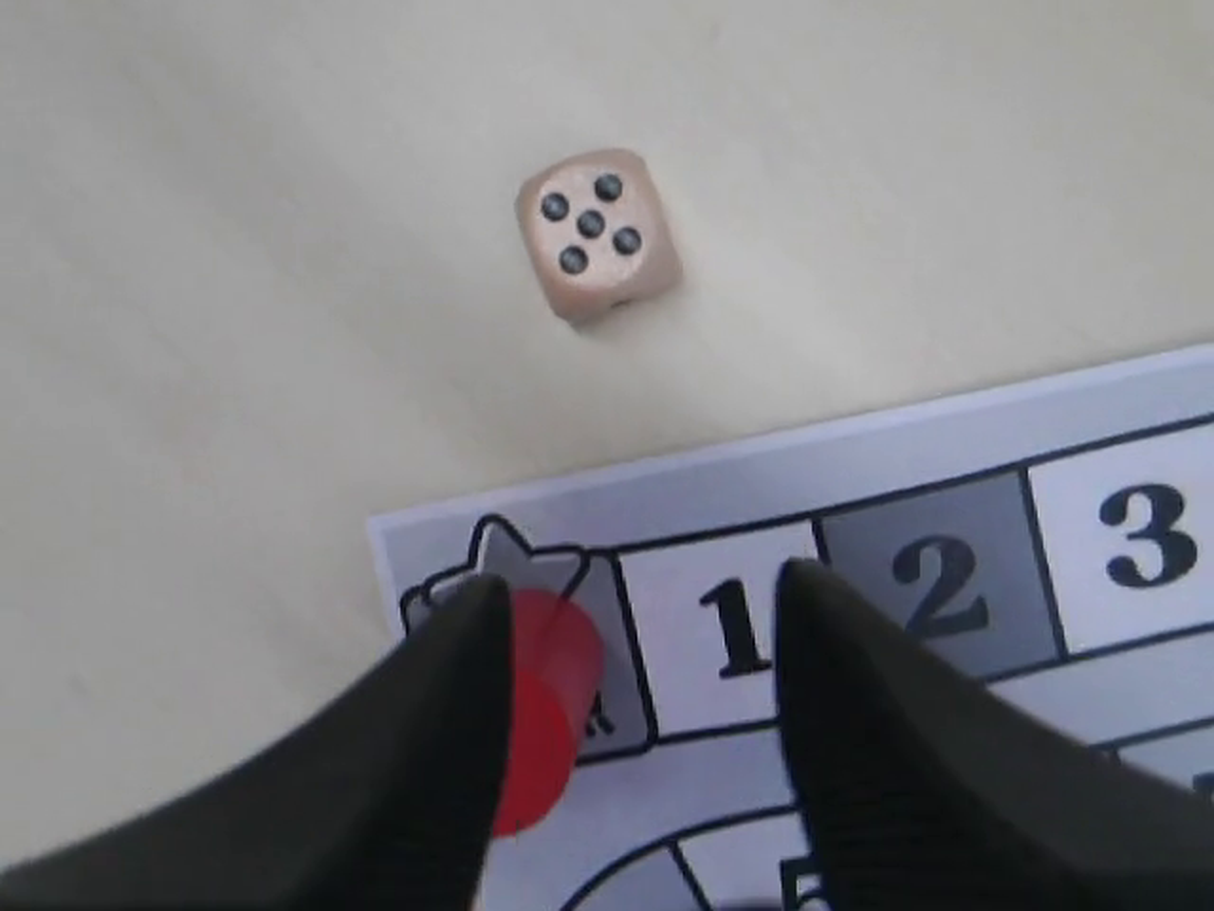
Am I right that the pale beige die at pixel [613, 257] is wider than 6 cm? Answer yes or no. no
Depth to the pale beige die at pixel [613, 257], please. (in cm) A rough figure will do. It's about 19 cm away.
